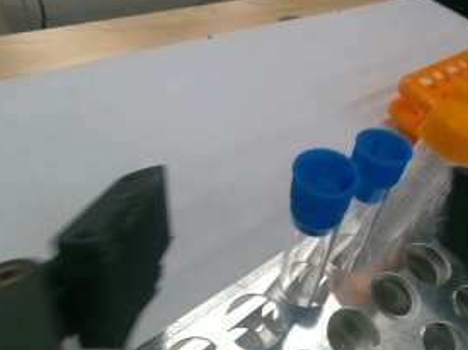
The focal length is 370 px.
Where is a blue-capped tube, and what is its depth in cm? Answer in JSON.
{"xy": [325, 177], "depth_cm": 7.7}
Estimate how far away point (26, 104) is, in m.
0.267
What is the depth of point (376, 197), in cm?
10.9
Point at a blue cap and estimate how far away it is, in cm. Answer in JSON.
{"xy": [382, 150], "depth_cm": 10.5}
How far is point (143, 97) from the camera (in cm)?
29.6
